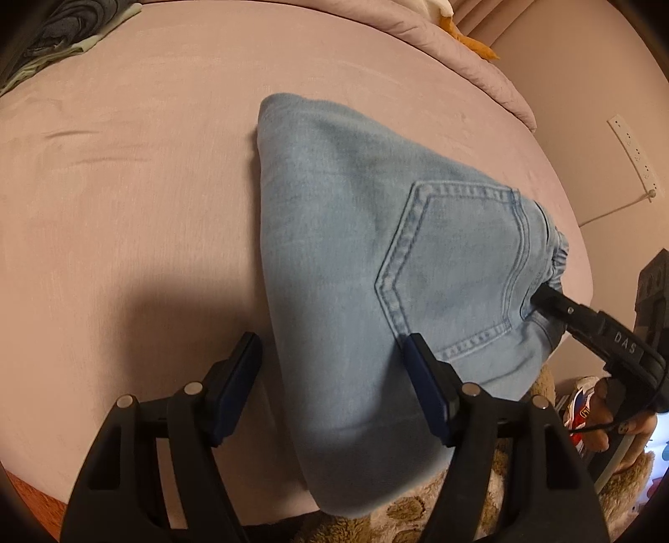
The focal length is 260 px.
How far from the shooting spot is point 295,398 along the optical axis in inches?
3.86

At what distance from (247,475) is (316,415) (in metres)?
0.048

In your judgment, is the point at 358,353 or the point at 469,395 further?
the point at 358,353

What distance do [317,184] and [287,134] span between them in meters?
0.033

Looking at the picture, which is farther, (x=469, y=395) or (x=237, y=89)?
(x=237, y=89)

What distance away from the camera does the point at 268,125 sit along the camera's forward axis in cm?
11.7

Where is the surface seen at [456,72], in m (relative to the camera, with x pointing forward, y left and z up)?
(0.417, -0.286, 0.477)

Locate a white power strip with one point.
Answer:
(634, 157)

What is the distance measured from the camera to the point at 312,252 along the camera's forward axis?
0.105 metres

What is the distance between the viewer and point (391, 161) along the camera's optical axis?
12.5 centimetres

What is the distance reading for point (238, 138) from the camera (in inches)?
5.29

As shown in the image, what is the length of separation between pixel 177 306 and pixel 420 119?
10.99 inches

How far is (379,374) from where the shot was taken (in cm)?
10.8

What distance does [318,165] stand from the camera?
4.48 inches

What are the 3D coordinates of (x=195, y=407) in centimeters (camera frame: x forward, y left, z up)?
(6.2, 4.2, -4.0)

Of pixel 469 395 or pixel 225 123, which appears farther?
pixel 225 123

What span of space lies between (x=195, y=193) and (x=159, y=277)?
48mm

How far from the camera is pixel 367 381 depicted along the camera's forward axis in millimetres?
105
